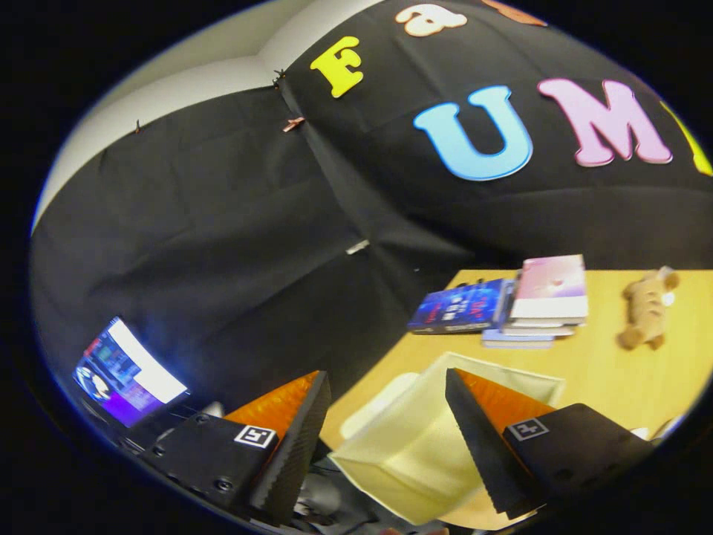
| the spot at (440, 157) distance from viewpoint | 66.3 centimetres. |
| the dark blue book at (461, 307) distance from viewpoint | 57.3 centimetres. |
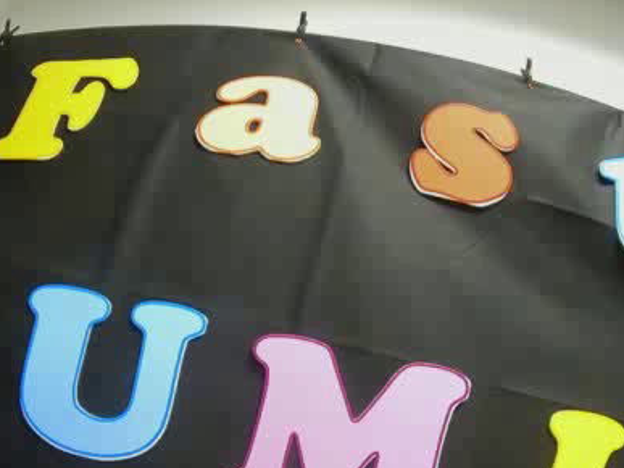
| the spot at (36, 263) distance from viewpoint | 90.1 centimetres. |
| the spot at (97, 383) distance from viewpoint | 80.1 centimetres. |
